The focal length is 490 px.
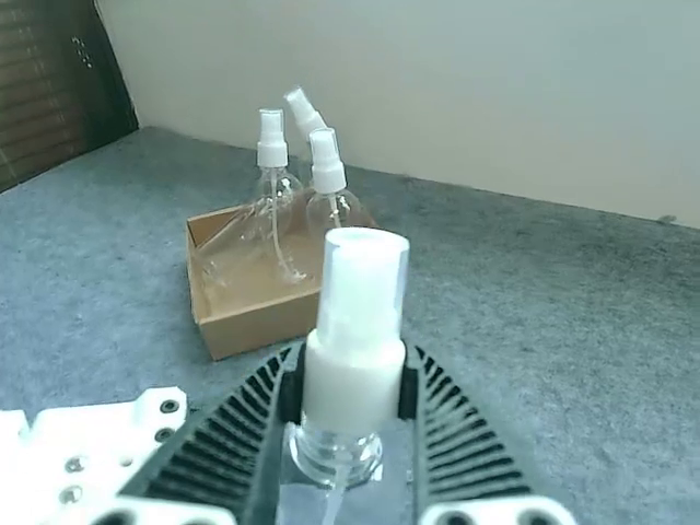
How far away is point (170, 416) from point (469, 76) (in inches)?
16.55

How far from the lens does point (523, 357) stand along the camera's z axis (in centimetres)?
34.4

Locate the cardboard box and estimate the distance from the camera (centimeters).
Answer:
[246, 317], 34.4 centimeters

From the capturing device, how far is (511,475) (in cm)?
8.6

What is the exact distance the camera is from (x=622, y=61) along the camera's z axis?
402mm

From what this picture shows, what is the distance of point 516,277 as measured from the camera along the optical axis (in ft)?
1.35

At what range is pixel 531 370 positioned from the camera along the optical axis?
0.33 m

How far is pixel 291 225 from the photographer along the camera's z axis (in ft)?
1.52

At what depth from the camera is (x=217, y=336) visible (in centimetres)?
34.5

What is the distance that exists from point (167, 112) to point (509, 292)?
57.0cm

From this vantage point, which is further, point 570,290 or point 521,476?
point 570,290

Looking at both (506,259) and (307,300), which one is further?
(506,259)

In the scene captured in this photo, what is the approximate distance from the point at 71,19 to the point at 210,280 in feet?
1.48

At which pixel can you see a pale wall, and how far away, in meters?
(492, 89), 0.468 meters

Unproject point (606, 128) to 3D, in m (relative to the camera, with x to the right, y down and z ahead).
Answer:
(0.215, -0.119, 0.437)

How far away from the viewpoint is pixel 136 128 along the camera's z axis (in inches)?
29.80

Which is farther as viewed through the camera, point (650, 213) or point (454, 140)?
point (454, 140)

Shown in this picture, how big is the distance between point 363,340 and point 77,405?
31.7 centimetres

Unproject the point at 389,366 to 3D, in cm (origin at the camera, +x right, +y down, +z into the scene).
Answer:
(0.6, 2.4, 11.2)
